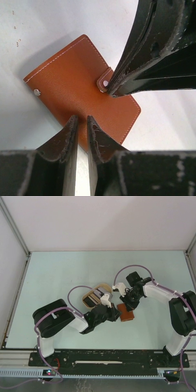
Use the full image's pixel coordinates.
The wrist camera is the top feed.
how far is the brown leather card holder near [73, 85] off the gripper centerline, left or right?
Answer:
The left/right displacement of the brown leather card holder near [73, 85] relative to the tool tip is 0.008 meters left.
The brown leather card holder near [73, 85] is how far from the camera?
Answer:
The z-distance from the camera to the brown leather card holder near [73, 85] is 0.157 meters.
